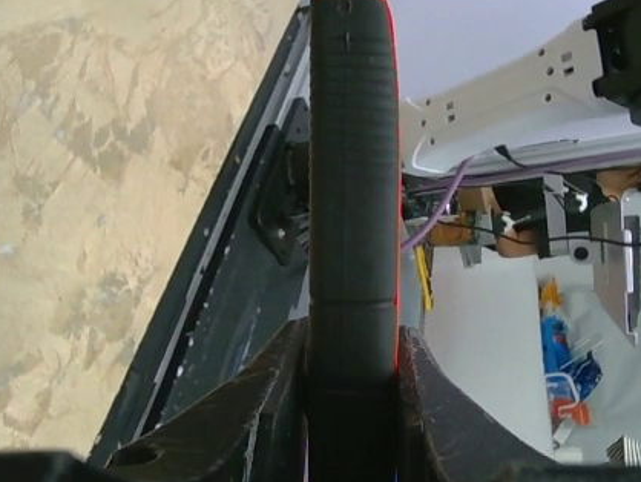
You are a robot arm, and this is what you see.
Operator: In this picture, how far from the camera is the spot at x=238, y=200? I need it in cm. Leave out the unit.
Robot: 53.2
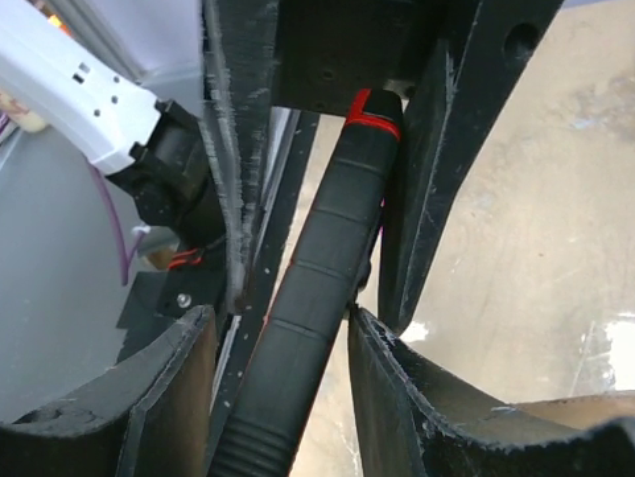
Operator: In this picture, how far from the camera is the spot at x=420, y=266? I need it in cm. Leave out the unit.
Robot: 13.2
